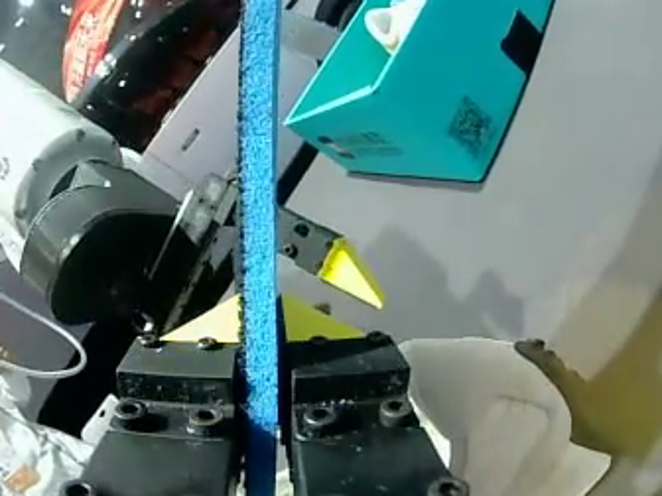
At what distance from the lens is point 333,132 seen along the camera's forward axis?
1.681 ft

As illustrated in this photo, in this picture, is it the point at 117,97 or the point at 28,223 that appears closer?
the point at 28,223

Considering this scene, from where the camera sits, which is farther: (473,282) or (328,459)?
(473,282)

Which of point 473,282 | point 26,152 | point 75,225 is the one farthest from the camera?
point 473,282

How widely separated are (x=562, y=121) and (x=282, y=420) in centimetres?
33.1

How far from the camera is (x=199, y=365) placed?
8.1 cm

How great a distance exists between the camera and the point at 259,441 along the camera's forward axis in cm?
8.2

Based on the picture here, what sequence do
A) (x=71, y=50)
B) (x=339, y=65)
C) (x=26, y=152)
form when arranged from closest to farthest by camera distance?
(x=26, y=152), (x=339, y=65), (x=71, y=50)

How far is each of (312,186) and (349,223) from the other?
29.5 cm

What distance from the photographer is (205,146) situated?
2.41 meters

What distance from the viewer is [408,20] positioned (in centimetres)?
49.7

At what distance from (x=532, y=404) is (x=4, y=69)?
0.41 metres

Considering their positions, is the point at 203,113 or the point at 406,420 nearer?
the point at 406,420

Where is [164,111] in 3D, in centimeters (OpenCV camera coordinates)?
(-104.9, -84.5, 238.2)

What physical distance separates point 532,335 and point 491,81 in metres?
0.24

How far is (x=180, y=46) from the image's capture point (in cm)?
228.0

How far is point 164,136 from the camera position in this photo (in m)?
2.33

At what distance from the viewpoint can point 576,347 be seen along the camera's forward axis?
21.3 centimetres

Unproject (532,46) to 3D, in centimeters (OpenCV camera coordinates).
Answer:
(22.3, -19.5, 36.8)

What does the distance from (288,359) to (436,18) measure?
0.34 metres

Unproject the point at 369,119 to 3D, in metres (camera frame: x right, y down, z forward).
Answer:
(0.039, -0.122, 0.388)

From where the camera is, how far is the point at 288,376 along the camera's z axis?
0.09 m

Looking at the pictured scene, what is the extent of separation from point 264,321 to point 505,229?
28.4 centimetres
